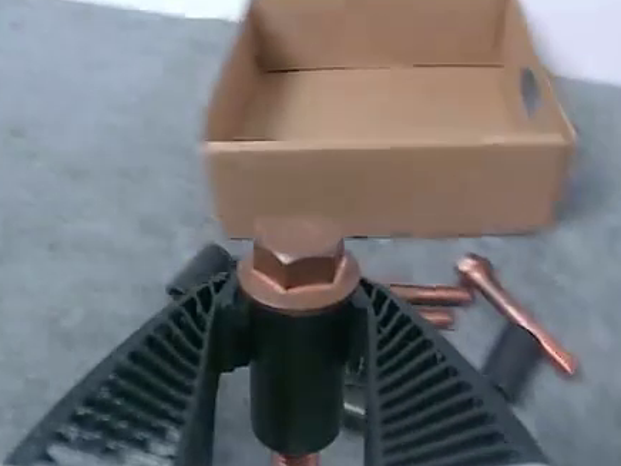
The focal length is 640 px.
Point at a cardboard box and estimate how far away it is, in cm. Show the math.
Location: (385, 193)
Edge pixels: (207, 118), (562, 107)
Apparent span = sqrt((562 - 207)^2 + (118 - 107)^2) = 355 px
True span: about 19.8 cm
Distance = focal length * true span / apparent span = 640 * 19.8 / 355 = 35.7 cm
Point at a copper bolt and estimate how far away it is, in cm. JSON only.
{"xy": [296, 268], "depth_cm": 11.2}
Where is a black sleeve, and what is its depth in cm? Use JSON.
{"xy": [294, 375], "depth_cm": 12.1}
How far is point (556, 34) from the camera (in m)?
0.482
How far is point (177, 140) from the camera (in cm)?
43.9
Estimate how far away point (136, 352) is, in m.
0.097
